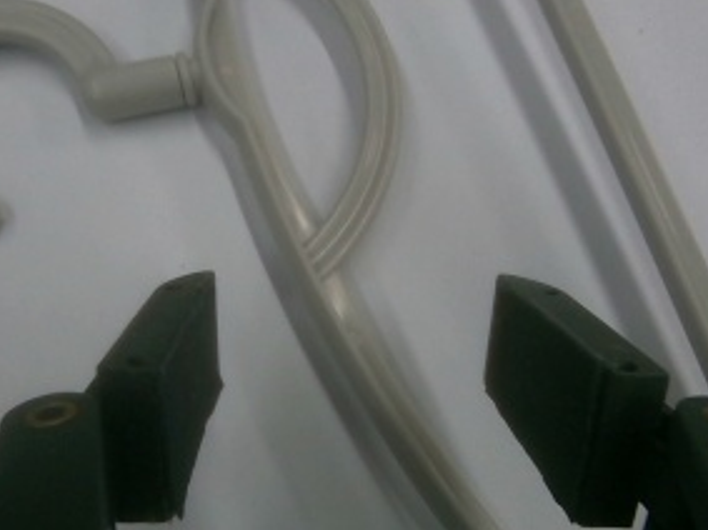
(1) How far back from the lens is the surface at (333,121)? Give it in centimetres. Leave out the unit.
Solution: 15.4
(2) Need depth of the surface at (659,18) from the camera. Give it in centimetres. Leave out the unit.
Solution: 19.3
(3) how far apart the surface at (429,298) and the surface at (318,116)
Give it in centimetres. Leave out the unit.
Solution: 5.9
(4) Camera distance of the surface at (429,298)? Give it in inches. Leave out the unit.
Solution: 5.6
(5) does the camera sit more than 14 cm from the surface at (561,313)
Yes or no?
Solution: no
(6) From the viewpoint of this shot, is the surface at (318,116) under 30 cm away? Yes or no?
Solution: yes
